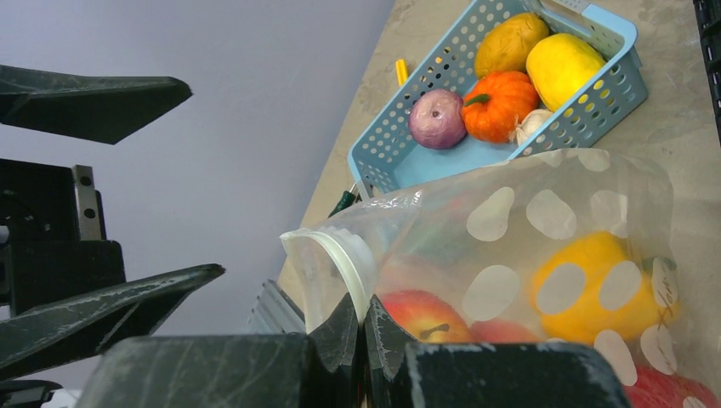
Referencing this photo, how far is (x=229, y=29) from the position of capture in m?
0.614

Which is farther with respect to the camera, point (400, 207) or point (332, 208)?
point (332, 208)

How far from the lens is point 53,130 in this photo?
188mm

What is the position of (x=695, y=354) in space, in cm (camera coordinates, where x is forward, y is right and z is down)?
(25.9, 23.3, 10.4)

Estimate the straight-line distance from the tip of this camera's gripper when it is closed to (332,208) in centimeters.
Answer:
53.5

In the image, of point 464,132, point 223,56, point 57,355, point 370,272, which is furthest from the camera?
point 223,56

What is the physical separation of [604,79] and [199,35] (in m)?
0.579

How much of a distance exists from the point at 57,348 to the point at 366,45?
0.727 m

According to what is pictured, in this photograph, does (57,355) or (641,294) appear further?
(641,294)

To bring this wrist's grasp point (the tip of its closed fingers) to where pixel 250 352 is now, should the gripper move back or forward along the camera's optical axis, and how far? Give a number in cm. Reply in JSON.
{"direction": "back", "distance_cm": 11.3}

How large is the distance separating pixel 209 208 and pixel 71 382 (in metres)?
0.374

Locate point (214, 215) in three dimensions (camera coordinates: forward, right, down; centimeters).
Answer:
(67.9, -28.1, 1.3)

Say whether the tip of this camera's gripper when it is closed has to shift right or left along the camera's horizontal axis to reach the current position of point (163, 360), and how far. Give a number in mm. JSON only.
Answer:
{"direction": "left", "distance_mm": 16}

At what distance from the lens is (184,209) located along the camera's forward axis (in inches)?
25.49

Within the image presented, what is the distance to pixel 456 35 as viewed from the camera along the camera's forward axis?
1.470 feet

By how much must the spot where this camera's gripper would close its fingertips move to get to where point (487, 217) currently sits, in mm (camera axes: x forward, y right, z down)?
(18, 56, -32)

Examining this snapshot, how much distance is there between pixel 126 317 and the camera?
0.177m

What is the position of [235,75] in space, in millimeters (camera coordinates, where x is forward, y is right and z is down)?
(638, -228, -232)

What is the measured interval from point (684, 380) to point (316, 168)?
643 mm

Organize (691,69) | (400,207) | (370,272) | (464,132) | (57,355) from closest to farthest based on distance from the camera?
(370,272)
(400,207)
(57,355)
(691,69)
(464,132)

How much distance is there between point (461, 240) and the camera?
0.517ft

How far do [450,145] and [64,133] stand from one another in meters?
0.389

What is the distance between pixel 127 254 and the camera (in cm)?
61.6

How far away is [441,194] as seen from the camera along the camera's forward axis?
0.153m

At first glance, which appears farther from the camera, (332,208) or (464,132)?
(332,208)

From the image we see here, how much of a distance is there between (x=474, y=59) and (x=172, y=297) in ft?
1.460

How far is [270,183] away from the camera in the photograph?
0.721 meters
